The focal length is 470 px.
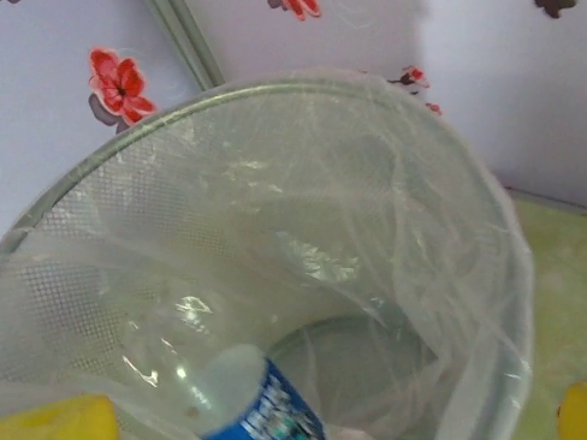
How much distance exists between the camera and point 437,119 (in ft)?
0.691

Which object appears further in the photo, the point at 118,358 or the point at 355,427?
the point at 355,427

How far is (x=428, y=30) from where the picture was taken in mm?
445

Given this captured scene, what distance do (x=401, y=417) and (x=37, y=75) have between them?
0.528 meters

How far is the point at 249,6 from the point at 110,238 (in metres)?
0.391

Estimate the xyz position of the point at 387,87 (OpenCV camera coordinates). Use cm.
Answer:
(4.8, -6.7, 23.6)

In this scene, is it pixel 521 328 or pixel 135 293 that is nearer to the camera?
pixel 521 328

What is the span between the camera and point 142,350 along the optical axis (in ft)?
1.047

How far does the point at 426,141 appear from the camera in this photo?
21.9 cm

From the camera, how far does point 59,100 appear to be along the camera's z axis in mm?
574

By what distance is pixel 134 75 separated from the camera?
63.6cm

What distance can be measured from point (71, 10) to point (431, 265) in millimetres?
515

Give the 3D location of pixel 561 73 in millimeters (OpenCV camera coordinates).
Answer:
(236, -129, 397)

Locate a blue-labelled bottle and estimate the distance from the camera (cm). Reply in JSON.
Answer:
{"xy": [267, 430], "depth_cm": 27.0}

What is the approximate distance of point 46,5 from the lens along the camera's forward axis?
21.06 inches

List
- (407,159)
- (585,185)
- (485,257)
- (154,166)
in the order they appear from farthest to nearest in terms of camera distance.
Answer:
(585,185)
(154,166)
(407,159)
(485,257)

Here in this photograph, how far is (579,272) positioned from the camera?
0.430 m

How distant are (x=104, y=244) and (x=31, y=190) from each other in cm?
35.8
